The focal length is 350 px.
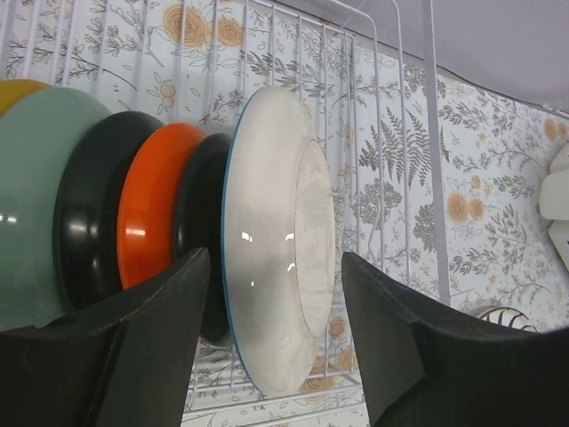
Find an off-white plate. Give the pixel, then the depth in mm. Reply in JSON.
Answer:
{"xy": [276, 240], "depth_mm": 162}

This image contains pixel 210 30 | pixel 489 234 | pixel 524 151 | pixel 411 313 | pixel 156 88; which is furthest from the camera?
pixel 524 151

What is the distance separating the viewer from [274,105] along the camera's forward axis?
0.18 meters

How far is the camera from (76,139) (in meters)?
0.17

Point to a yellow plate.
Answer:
(13, 89)

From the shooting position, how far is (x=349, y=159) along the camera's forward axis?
383 millimetres

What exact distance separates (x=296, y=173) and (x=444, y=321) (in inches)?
4.49

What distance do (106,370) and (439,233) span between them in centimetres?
28.0

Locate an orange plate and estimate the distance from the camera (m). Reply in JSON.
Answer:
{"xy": [151, 213], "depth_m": 0.178}

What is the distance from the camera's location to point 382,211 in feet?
1.30

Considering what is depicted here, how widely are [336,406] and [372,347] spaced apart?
0.29 metres

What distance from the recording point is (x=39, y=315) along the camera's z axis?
15.4 centimetres

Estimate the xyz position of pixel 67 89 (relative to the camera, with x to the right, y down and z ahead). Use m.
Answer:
(-0.111, -0.067, 0.182)

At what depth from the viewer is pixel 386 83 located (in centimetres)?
41.8

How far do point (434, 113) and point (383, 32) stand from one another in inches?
6.61

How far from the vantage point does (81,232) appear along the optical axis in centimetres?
16.0

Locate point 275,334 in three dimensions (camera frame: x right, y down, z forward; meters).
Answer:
(-0.001, 0.057, 0.168)

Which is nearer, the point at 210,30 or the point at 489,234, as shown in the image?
the point at 210,30

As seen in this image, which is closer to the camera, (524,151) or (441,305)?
(441,305)

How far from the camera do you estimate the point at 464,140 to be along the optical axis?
0.48 meters

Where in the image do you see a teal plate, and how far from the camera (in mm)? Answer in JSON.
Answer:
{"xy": [36, 196], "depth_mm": 148}
